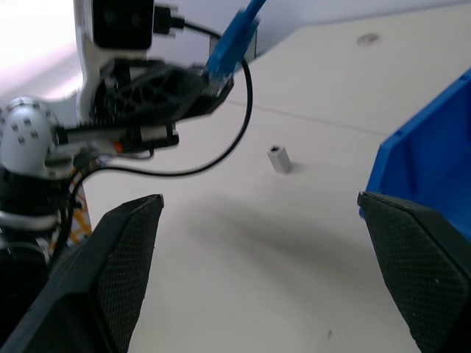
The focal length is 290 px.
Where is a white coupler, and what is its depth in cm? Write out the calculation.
Position in the image: (279, 158)
Endpoints: (273, 145), (286, 173)
Span in the image = √((286 - 273)² + (173 - 145)²) = 31 px
True span ≈ 4.2 cm
Distance from the camera = focal length · true span / span in the image = 290 · 4.2 / 31 = 39.3 cm
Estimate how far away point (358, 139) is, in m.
0.38
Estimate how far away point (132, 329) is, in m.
0.07
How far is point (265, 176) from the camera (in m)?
0.40
